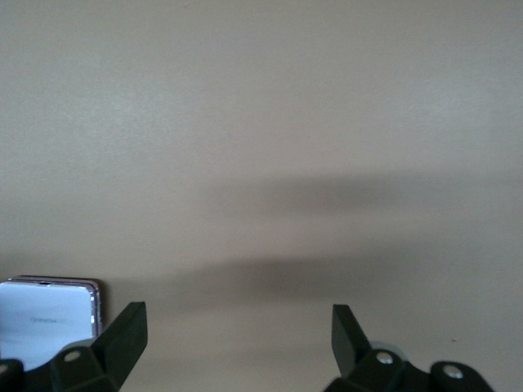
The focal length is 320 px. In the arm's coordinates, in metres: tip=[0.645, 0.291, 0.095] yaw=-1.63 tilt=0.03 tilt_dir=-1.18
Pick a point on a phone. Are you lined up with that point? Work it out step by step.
Phone: pixel (47, 314)
Going straight down, the gripper lands at: (246, 256)
Gap right in the picture: about -0.157 m
Gap up in the picture: about -0.038 m
Picture right, in the arm's axes = (cos(yaw), sin(yaw)) = (cos(-1.63), sin(-1.63)) = (-0.059, -0.998)
Picture up, in the arm's axes = (-sin(yaw), cos(yaw)) = (0.998, -0.059)
Move = gap right * picture right + gap up * picture up = -0.157 * (-0.059, -0.998) + (-0.038) * (0.998, -0.059) = (-0.029, 0.159) m
New position = tip + move = (0.645, 0.291) + (-0.029, 0.159) = (0.616, 0.450) m
Length of the move = sqrt((-0.029)^2 + 0.159^2) = 0.162 m
Lined up (within 0.02 m)? 0.162 >= 0.02, so no
